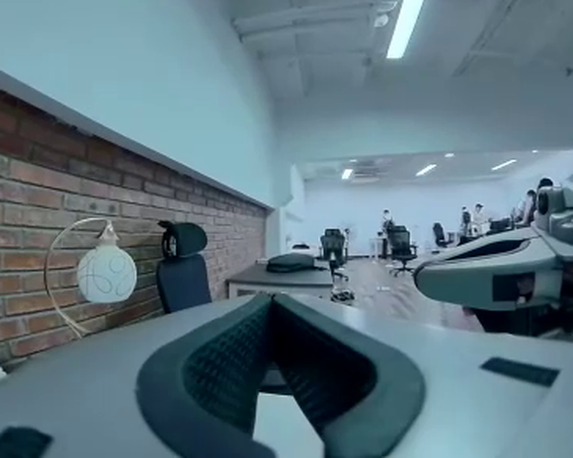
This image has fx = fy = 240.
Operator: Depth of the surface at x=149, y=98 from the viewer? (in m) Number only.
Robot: 0.70
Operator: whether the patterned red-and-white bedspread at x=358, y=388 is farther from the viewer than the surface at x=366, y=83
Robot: Can't see any patterned red-and-white bedspread
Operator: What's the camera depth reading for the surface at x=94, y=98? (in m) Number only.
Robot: 0.47
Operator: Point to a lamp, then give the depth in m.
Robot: x=105, y=275, 0.41 metres
